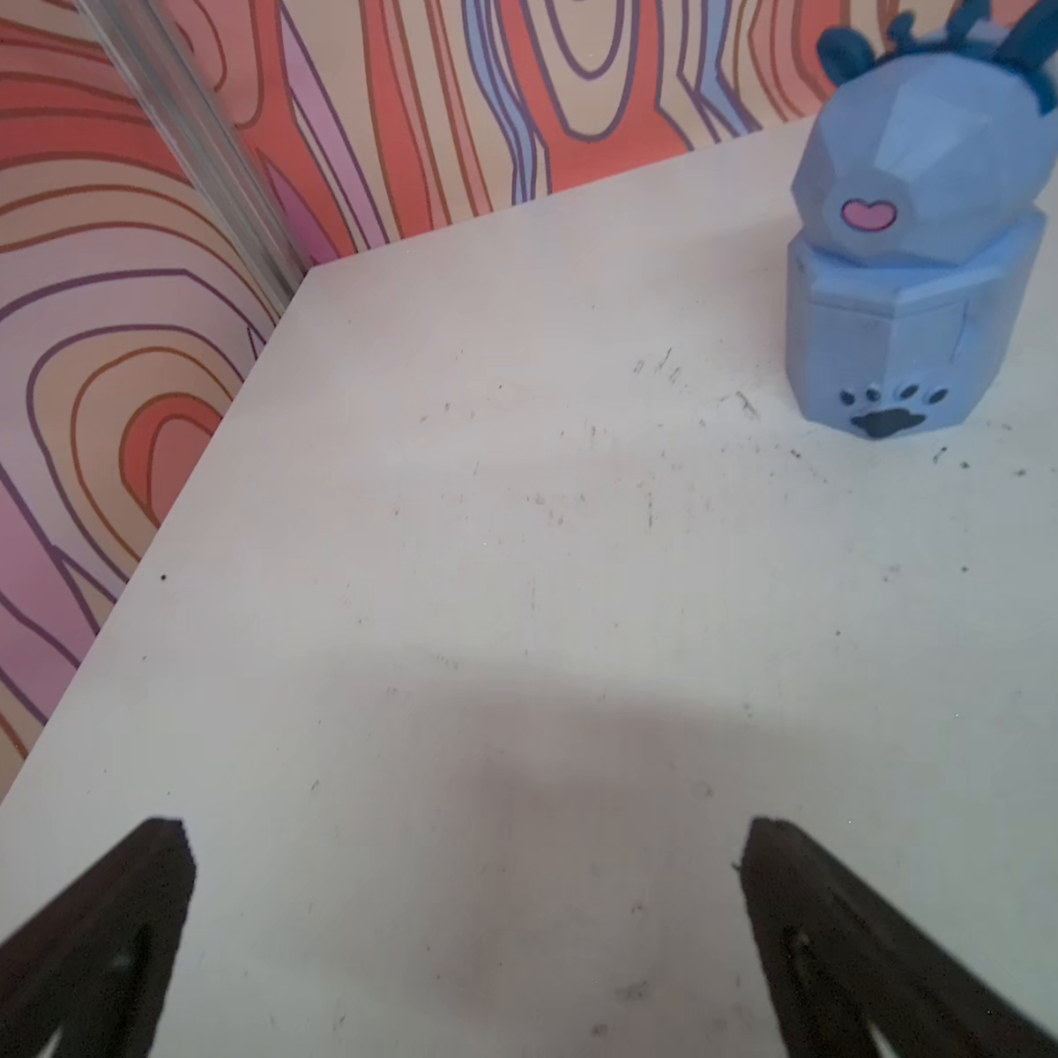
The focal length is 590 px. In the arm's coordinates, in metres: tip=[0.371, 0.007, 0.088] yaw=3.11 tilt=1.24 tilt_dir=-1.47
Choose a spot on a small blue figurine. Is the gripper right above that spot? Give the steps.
Small blue figurine: at (937, 134)
Where the gripper would land: (579, 947)
Error right in the image ≈ 0.128 m
Error up in the image ≈ 0.132 m
Image right, in the arm's axes = (cos(yaw), sin(yaw)) = (cos(3.11), sin(3.11)) = (-1.000, 0.032)
Image up, in the arm's axes = (-sin(yaw), cos(yaw)) = (-0.032, -1.000)
Move = error right × image right + error up × image up = 0.128 × (-1.000, 0.032) + 0.132 × (-0.032, -1.000) = (-0.132, -0.128) m
New position = tip + move = (0.371, 0.007) + (-0.132, -0.128) = (0.239, -0.121) m
Length of the move = √((-0.132)² + (-0.128)²) = 0.184 m
Lined up (within 0.02 m)? 0.184 ≥ 0.02, so no
